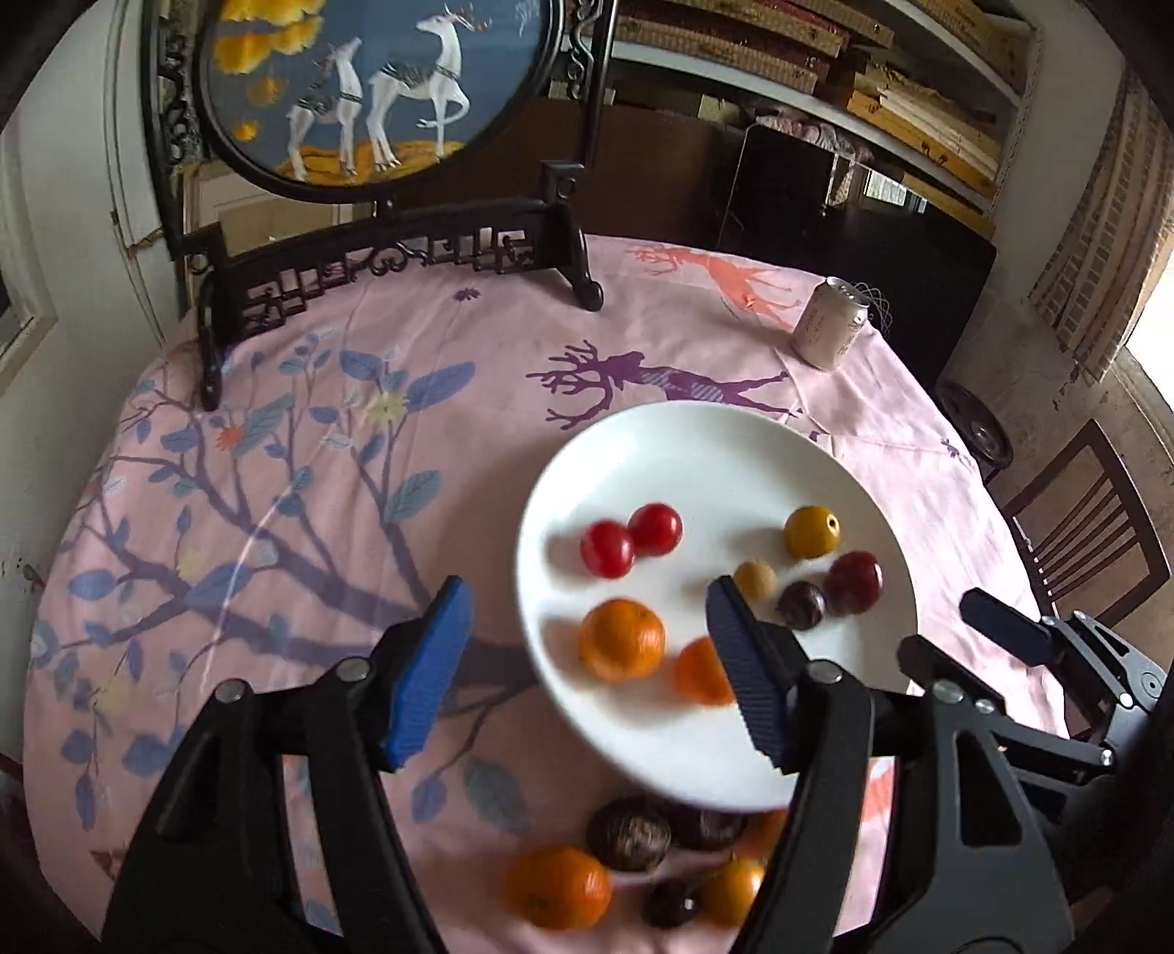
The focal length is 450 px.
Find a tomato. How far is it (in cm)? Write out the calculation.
Location: (605, 548)
Edges: (599, 521), (615, 577)
Span in pixels = √((615 − 599)² + (577 − 521)²) = 58 px
Physical span ≈ 3.1 cm
Distance = focal length × physical span ÷ span in pixels = 450 × 3.1 ÷ 58 = 24.1 cm
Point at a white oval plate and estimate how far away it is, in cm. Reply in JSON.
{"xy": [735, 472], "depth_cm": 30.2}
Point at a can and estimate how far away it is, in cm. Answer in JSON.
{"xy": [833, 316], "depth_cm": 38.7}
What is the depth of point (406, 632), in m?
0.088
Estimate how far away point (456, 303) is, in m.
0.401
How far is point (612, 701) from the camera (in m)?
0.195
